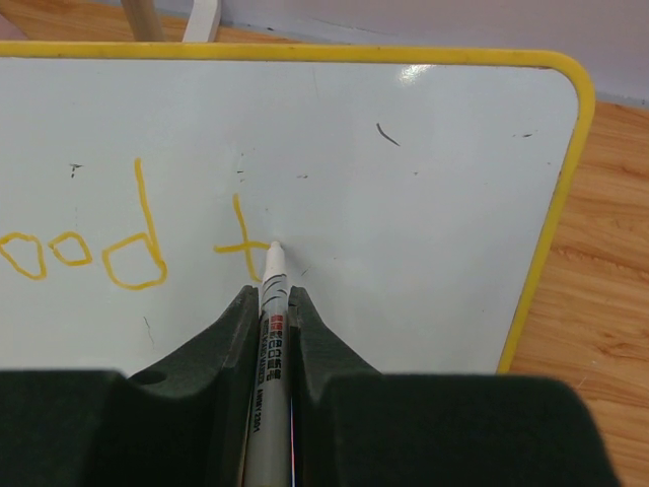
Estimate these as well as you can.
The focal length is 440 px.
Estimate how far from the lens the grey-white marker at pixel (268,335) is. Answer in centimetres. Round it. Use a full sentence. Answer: The distance from the camera to the grey-white marker at pixel (268,335) is 12 centimetres.
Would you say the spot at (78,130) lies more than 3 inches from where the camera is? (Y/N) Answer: Y
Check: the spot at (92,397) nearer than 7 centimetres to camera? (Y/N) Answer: Y
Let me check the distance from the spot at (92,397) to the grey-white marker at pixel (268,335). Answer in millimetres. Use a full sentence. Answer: The Euclidean distance from the spot at (92,397) to the grey-white marker at pixel (268,335) measures 86 millimetres.
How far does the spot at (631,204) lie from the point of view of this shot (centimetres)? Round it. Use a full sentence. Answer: From the viewpoint of this photo, the spot at (631,204) is 44 centimetres away.
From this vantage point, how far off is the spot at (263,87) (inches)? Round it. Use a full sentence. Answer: The distance between the lens and the spot at (263,87) is 7 inches.
